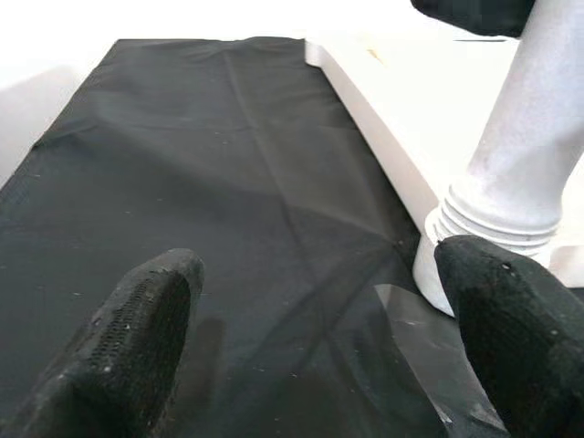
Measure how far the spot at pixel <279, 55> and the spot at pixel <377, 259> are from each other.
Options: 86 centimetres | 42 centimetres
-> 42 centimetres
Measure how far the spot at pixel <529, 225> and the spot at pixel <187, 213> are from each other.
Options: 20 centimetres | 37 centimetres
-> 20 centimetres
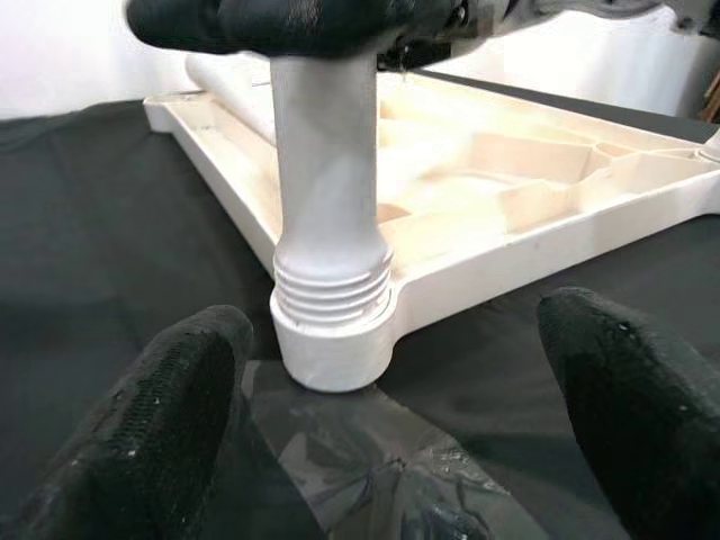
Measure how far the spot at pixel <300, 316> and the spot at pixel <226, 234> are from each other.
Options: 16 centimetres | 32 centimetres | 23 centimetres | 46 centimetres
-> 16 centimetres
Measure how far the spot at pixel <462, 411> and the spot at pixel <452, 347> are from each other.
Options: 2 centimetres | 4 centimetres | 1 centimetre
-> 4 centimetres
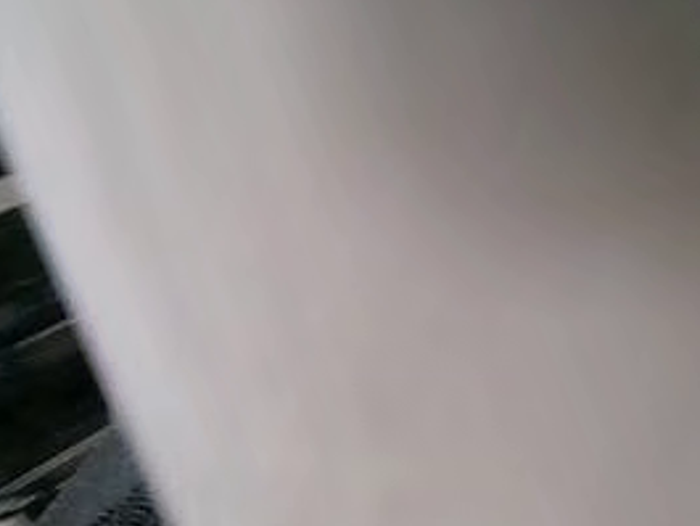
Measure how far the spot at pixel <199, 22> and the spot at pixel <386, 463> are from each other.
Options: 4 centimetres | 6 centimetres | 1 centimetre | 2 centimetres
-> 2 centimetres
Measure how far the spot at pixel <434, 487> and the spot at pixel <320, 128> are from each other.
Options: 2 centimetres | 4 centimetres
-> 2 centimetres
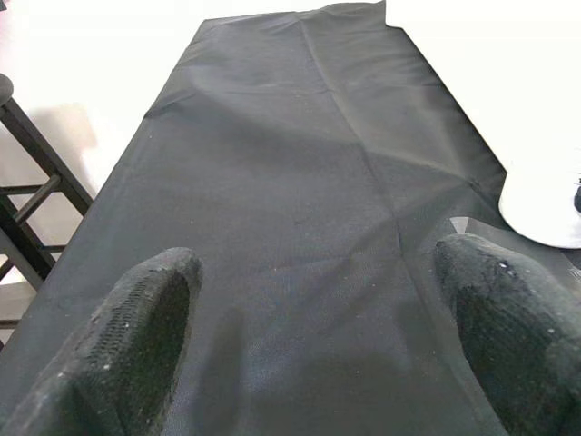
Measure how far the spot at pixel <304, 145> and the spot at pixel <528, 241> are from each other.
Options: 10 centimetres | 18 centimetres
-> 18 centimetres
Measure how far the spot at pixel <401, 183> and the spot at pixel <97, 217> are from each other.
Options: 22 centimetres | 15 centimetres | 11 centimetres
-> 22 centimetres
